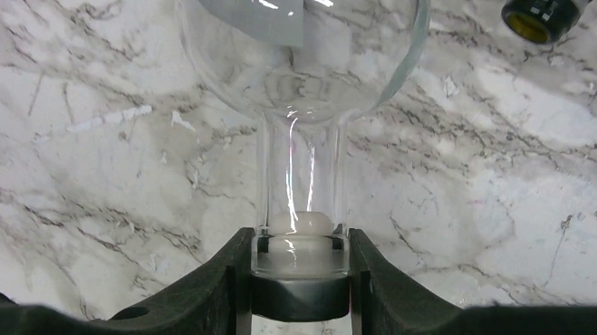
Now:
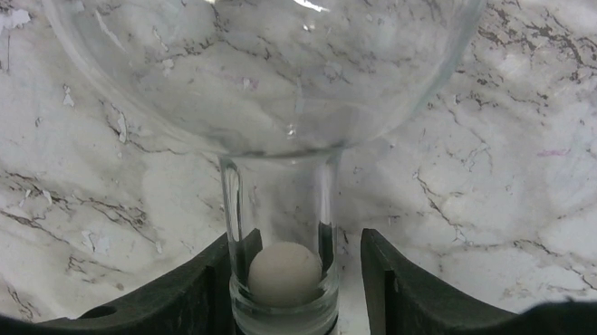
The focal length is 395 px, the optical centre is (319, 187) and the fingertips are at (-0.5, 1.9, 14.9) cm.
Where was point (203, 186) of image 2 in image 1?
[244, 220]
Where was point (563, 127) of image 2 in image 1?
[479, 184]
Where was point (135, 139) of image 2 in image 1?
[203, 187]
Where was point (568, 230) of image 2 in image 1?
[493, 256]
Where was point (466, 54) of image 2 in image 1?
[416, 138]
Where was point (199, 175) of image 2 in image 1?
[242, 213]
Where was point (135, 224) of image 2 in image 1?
[191, 249]
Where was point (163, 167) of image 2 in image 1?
[218, 206]
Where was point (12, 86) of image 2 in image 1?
[128, 150]
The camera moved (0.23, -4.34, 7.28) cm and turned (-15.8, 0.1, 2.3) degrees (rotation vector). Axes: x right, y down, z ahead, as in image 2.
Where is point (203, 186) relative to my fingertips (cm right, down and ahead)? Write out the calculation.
Match in image 1: (244, 220)
Lens distortion: small
With the camera's turn undone = (244, 220) rotated by (15.8, -0.1, -2.3) degrees = (241, 113)
Parallax in y = 113 - 186 = -73 px
Pixels from centre = 113 - 187 = -74 px
Depth = (focal length × move down - pixels from centre × move ahead) / parallax = (395 × (-4.34) - (-74) × 7.28) / (-73) = (-1714.3 - (-538.72)) / (-73) = -1175.58 / (-73) = 16.1 cm
Right of the camera = (x - centre x) × depth / focal length = (203 - 319) × 16.1 / 395 = -4.7 cm
Down from the camera = (y - centre y) × depth / focal length = (186 - 187) × 16.1 / 395 = 0.0 cm
Offset = (right, down, depth) - fingertips = (-4.7, 0.0, 16.1) - (-0.5, 1.9, 14.9) = (-4.2, -1.9, 1.2) cm
If I closed now, would that point be between the fingertips? no
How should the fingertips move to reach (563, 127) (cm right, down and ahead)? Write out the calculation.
Match in image 1: (479, 184)
Lens distortion: small
With the camera's turn undone = (479, 184) rotated by (15.8, -0.1, -2.3) degrees = (483, 65)
Parallax in x = 483 - 563 = -80 px
Pixels from centre = 483 - 319 = 164 px
Depth = (focal length × move right - pixels from centre × move ahead) / parallax = (395 × 0.23 - 164 × 7.28) / (-80) = (90.85 - 1193.92) / (-80) = -1103.07 / (-80) = 13.8 cm
Right of the camera = (x - centre x) × depth / focal length = (563 - 319) × 13.8 / 395 = 8.5 cm
Down from the camera = (y - centre y) × depth / focal length = (127 - 187) × 13.8 / 395 = -2.1 cm
Offset = (right, down, depth) - fingertips = (8.5, -2.1, 13.8) - (-0.5, 1.9, 14.9) = (9.0, -4.0, -1.1) cm
If I closed now, would that point be between the fingertips? no
